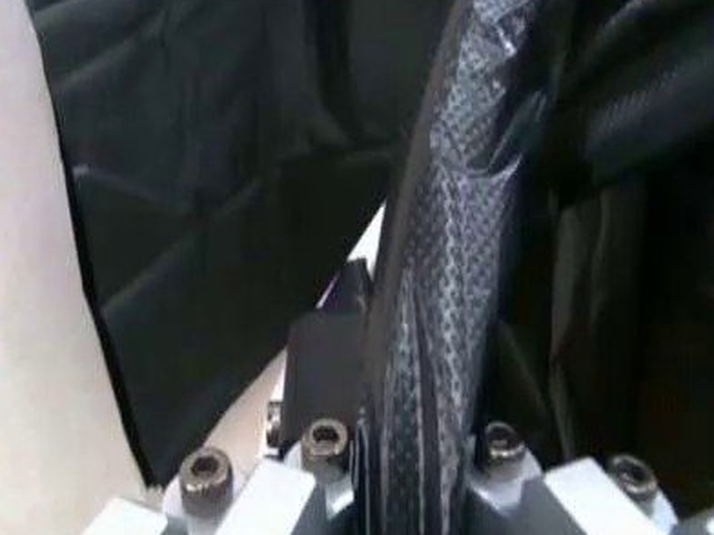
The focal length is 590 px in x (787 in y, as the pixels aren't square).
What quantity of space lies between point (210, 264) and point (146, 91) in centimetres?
10.0

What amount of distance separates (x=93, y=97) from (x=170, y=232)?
0.269 feet

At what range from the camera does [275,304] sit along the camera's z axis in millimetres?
455

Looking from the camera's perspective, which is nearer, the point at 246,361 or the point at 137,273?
the point at 137,273

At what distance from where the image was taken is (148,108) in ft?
1.081

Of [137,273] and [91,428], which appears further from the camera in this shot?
[91,428]

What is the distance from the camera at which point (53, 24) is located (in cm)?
27.4

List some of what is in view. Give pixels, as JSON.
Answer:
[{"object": "film", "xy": [447, 275]}]

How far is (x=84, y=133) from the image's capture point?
29.5 cm

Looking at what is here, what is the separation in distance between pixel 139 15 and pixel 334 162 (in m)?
0.169

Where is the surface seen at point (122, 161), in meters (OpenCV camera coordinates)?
(-0.129, -0.044, 0.320)

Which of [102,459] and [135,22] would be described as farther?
[102,459]

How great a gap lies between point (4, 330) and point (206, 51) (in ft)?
0.599

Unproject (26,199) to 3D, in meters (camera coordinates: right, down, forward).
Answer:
(-0.200, -0.031, 0.345)

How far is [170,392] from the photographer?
37.4 cm

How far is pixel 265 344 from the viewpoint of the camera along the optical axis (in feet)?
1.487

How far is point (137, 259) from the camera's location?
339 mm

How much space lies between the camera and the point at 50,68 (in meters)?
0.274
